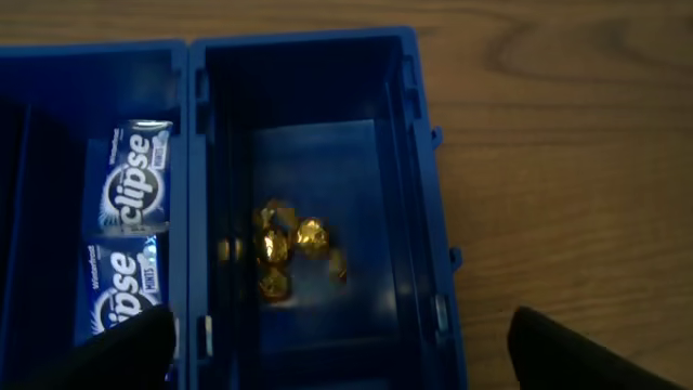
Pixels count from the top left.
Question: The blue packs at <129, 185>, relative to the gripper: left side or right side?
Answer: Left

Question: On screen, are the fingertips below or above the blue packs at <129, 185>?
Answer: Below

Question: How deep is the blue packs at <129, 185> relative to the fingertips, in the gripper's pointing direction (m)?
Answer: Around 0.093 m

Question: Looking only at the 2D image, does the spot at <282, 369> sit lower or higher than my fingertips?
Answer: Lower

